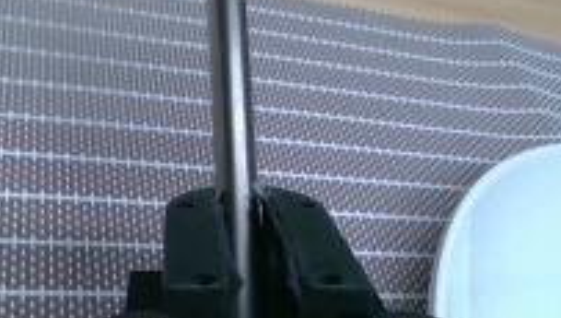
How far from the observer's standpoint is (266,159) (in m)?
0.17

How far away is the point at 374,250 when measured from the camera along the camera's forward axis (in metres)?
0.17

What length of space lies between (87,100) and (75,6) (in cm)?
4.1

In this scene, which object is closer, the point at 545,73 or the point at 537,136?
the point at 537,136

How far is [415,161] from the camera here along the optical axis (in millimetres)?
198

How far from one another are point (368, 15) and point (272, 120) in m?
0.09

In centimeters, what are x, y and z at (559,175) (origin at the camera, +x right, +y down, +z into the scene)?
(8.2, 0.6, 19.6)

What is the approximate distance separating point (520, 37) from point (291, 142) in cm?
15.1

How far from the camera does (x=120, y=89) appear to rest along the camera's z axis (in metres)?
0.17

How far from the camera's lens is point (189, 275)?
0.08 meters

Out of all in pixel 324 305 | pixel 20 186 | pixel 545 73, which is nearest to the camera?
pixel 324 305

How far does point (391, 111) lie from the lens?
21.1cm

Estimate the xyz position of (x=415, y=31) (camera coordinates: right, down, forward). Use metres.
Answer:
(0.052, -0.050, 0.253)

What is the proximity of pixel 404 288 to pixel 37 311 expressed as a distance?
0.09m

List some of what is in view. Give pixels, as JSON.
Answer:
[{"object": "slim metal utensil", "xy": [230, 70]}]

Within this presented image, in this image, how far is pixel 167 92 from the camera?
0.572ft

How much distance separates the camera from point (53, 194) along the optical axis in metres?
0.14

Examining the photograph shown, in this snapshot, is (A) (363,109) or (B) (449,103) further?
(B) (449,103)
